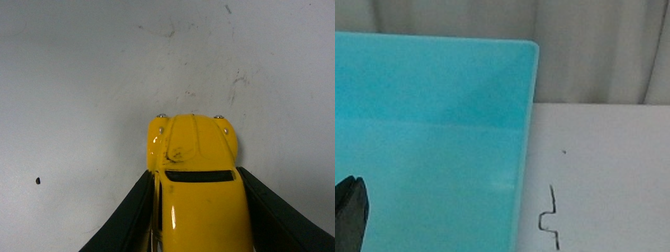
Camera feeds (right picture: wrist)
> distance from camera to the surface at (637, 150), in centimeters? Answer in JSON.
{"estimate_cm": 51.0}
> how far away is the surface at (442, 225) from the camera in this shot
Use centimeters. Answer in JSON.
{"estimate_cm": 43.0}
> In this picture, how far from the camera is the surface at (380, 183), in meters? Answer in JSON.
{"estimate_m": 0.470}
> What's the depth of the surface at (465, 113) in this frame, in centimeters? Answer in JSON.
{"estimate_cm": 52.3}
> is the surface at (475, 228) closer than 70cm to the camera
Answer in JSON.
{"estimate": true}
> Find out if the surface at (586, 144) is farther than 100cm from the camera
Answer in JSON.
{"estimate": false}
